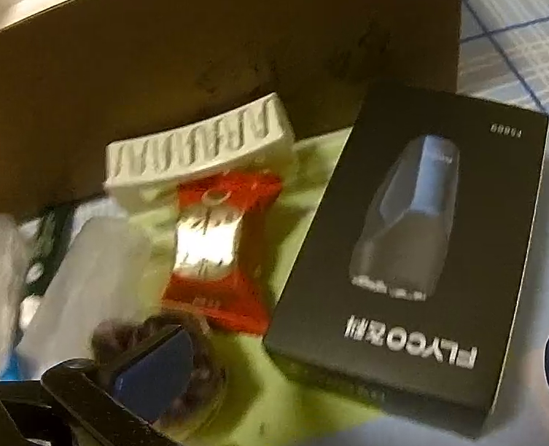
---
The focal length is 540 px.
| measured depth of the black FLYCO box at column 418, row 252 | 18 centimeters. |
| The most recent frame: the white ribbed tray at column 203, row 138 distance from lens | 24 centimeters. |
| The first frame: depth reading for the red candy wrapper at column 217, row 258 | 22 centimeters. |
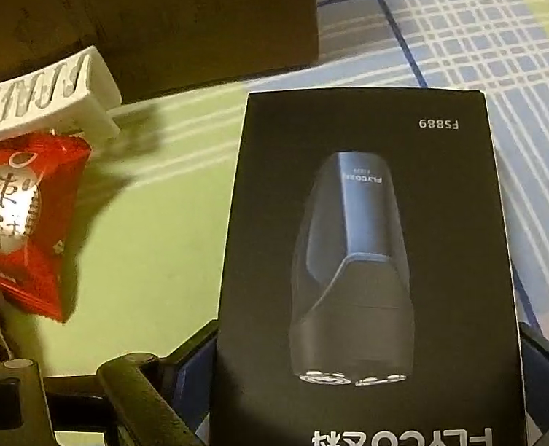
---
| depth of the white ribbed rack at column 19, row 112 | 20 centimeters. |
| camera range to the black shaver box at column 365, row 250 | 11 centimeters. |
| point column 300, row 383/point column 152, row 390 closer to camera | Point column 152, row 390. |
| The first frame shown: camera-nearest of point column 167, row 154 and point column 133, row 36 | Point column 133, row 36. |
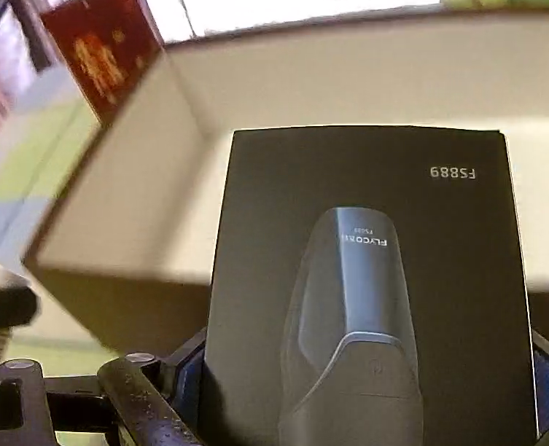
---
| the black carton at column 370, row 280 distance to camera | 11 centimeters. |
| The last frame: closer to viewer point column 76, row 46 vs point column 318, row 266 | Point column 318, row 266. |
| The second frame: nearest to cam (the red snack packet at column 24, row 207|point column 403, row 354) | Point column 403, row 354. |
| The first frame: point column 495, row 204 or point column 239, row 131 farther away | Point column 239, row 131. |
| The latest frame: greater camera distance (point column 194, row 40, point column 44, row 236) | Point column 194, row 40. |
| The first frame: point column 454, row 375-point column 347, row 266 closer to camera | Point column 454, row 375. |
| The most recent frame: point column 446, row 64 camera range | 40 centimeters. |
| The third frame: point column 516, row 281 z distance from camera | 11 centimeters. |
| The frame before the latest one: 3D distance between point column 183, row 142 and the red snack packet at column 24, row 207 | 7 centimeters. |
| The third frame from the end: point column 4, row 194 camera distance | 27 centimeters. |
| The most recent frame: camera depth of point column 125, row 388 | 9 centimeters. |
